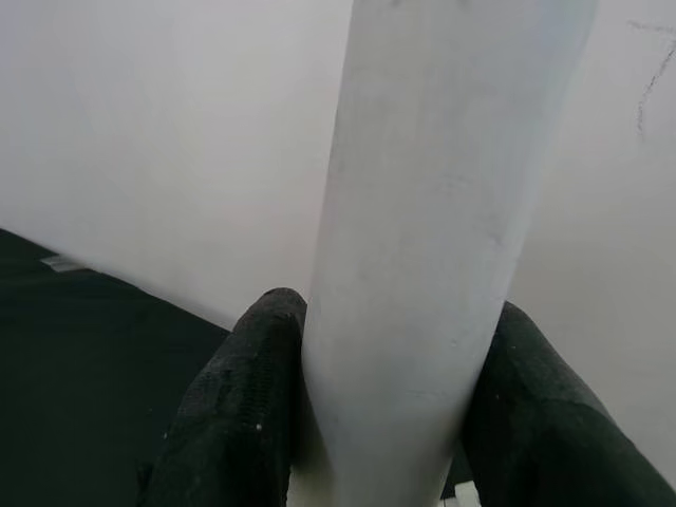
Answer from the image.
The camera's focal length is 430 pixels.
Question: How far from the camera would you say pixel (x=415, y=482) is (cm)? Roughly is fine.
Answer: About 7 centimeters.

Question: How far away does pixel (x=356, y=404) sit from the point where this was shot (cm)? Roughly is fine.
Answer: About 7 centimeters.

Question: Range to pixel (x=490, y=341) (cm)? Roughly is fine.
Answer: About 7 centimeters.

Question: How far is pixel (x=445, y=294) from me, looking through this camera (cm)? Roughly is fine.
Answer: About 6 centimeters.

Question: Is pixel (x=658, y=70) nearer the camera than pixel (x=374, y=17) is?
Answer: No.

